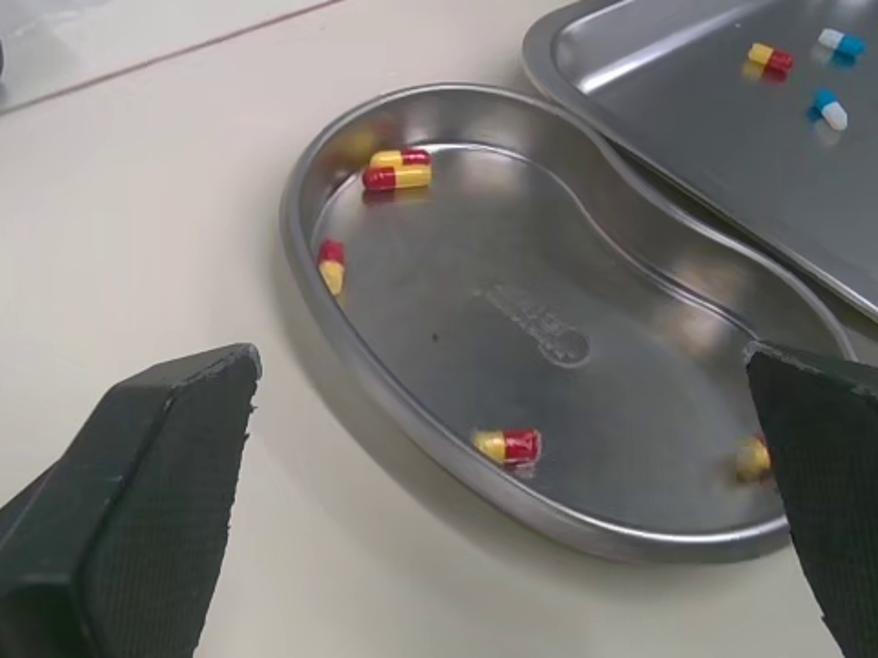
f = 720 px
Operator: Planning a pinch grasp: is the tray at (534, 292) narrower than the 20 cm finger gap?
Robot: Yes.
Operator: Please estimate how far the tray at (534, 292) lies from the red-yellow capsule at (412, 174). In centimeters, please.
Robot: 6.0 cm.
